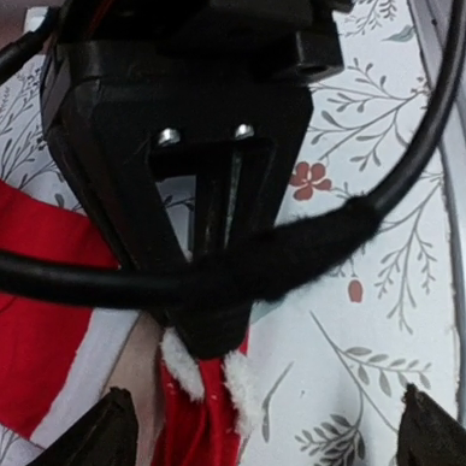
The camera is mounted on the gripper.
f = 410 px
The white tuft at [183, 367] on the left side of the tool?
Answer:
yes
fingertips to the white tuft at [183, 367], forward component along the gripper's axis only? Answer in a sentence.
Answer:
Measured along the approach axis, the fingertips are short of the white tuft at [183, 367] by 1.4 centimetres.
